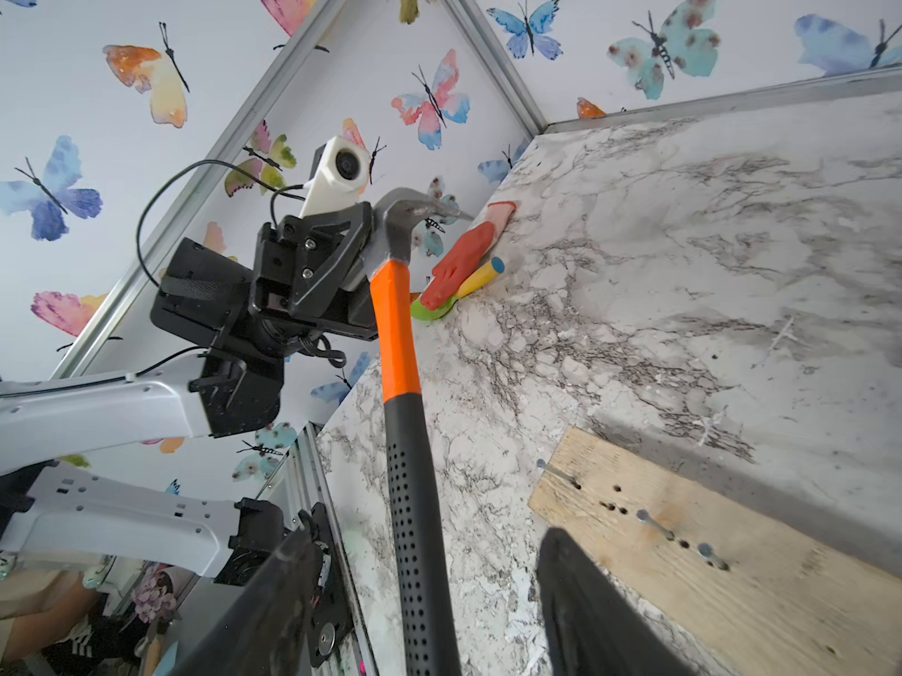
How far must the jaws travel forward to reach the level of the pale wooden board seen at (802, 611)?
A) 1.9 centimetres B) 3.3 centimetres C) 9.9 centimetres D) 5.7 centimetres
D) 5.7 centimetres
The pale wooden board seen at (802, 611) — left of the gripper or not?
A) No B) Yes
A) No
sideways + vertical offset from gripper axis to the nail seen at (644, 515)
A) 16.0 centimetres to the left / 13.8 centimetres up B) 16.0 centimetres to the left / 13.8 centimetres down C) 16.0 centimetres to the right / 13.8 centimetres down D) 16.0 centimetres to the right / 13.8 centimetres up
C) 16.0 centimetres to the right / 13.8 centimetres down
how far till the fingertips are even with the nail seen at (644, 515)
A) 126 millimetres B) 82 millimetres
A) 126 millimetres
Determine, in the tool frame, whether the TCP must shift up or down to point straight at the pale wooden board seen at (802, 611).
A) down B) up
A) down
